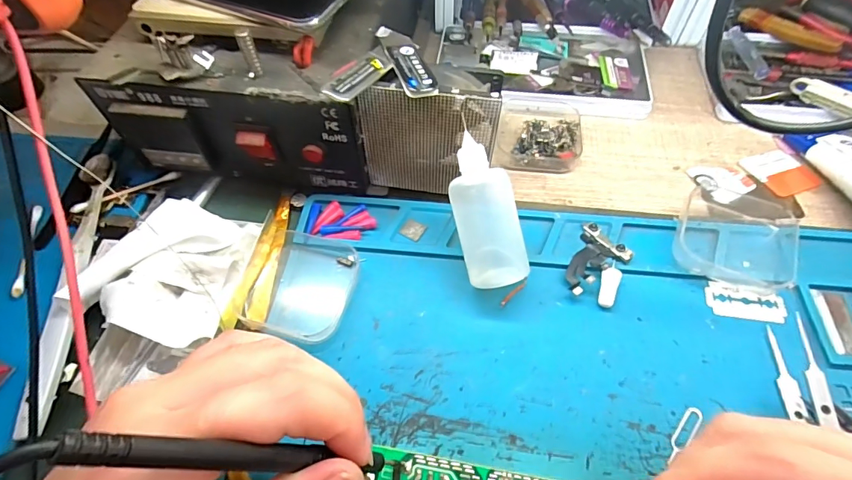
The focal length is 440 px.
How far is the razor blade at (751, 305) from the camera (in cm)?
25.5
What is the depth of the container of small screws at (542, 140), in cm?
32.8
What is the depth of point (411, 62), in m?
0.242
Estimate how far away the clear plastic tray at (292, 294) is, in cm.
26.6
